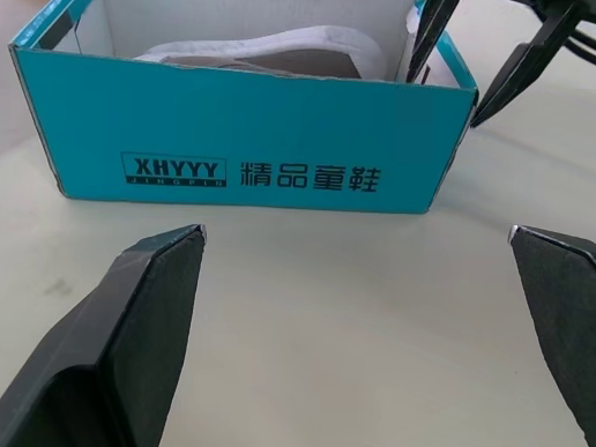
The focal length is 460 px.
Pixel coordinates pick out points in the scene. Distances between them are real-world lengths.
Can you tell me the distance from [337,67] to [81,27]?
157mm

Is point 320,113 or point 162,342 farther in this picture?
point 320,113

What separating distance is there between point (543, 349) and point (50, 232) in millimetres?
250

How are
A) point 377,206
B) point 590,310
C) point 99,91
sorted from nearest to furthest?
point 590,310, point 99,91, point 377,206

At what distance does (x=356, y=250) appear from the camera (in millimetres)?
261

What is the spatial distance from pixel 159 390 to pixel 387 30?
31.8cm

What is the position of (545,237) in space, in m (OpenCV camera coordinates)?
(0.049, 0.003, 0.088)

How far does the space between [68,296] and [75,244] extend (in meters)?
0.03

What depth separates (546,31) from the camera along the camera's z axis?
228 mm

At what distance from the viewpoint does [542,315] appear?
8.7 cm

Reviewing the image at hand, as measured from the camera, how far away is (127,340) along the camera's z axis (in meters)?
0.07

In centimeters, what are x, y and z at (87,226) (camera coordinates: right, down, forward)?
(-11.7, 0.2, 25.8)

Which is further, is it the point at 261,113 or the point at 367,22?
the point at 367,22

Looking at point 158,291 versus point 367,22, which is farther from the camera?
point 367,22

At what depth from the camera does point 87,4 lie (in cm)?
27.8

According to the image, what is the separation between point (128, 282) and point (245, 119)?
0.560 ft

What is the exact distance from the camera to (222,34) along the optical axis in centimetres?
32.9

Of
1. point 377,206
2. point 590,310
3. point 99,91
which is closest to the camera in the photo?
point 590,310

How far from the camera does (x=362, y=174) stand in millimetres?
260

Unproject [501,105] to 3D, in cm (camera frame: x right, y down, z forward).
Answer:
(11.4, -6.6, 24.6)

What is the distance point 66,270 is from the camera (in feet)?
0.78

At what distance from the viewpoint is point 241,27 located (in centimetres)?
32.6

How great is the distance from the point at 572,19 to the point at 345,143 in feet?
0.43
